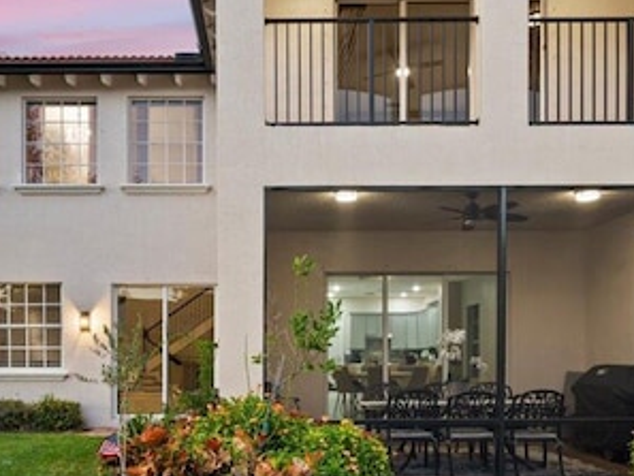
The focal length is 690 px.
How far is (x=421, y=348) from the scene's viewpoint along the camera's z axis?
12.0 meters

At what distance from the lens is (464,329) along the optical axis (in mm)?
11927

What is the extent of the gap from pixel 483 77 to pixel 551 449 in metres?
5.18

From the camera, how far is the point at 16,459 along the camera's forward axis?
8576 mm

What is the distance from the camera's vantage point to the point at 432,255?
1213 centimetres

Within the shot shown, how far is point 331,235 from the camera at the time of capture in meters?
12.1

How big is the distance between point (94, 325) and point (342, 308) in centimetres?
445

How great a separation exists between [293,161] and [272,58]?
2.19 meters

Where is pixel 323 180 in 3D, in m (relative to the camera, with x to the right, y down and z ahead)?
(0.05, -0.63, 7.47)

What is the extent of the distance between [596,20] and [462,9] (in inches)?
129

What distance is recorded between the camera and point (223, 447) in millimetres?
5911

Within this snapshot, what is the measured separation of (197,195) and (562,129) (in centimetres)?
669

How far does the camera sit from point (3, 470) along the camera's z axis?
7.99m

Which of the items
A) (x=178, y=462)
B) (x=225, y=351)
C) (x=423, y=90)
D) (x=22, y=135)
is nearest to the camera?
(x=178, y=462)

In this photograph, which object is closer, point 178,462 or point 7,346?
point 178,462

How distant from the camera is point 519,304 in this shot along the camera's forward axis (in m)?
12.0

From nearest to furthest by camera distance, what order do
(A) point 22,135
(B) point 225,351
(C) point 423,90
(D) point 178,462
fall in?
1. (D) point 178,462
2. (B) point 225,351
3. (C) point 423,90
4. (A) point 22,135

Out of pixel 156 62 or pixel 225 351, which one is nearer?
pixel 225 351

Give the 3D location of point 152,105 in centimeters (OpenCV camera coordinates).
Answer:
(-306, -245, 1245)

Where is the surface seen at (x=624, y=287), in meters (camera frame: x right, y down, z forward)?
(4.55, 0.72, 10.59)

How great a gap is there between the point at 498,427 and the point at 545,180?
275 centimetres

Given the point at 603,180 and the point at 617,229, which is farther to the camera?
the point at 617,229

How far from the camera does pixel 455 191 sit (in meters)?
7.73
